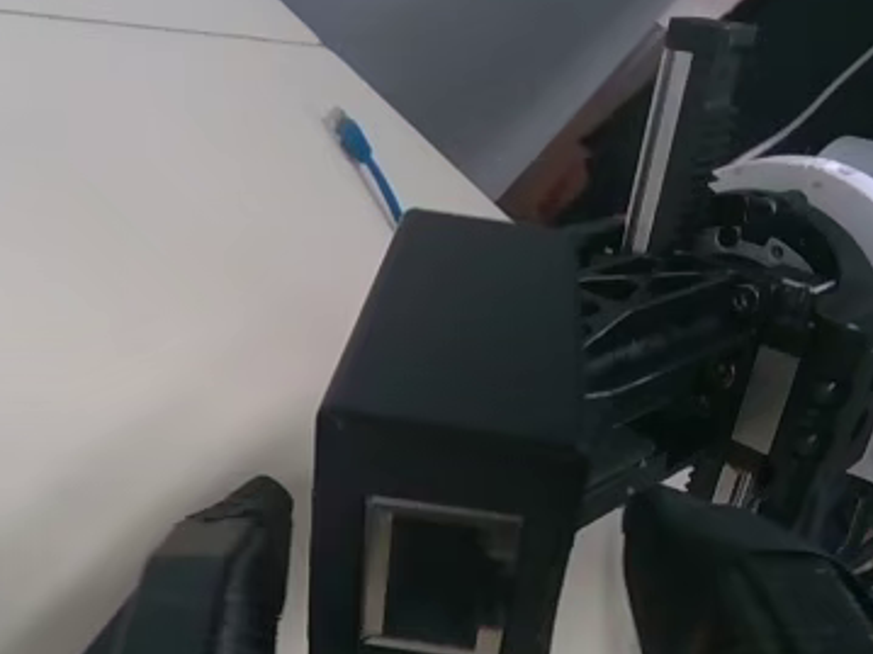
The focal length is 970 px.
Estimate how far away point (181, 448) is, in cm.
28.6
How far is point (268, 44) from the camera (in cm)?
65.5
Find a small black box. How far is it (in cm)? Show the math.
Position in the image: (446, 436)
Opposite edges: (313, 547), (560, 586)
Size in pixels = √((560 − 313)² + (586 − 547)²) = 250 px
Real size ≈ 2.3 cm
Distance from the camera = focal length × real size ÷ size in pixels = 970 × 2.3 ÷ 250 = 8.9 cm
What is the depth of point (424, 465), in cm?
8.3
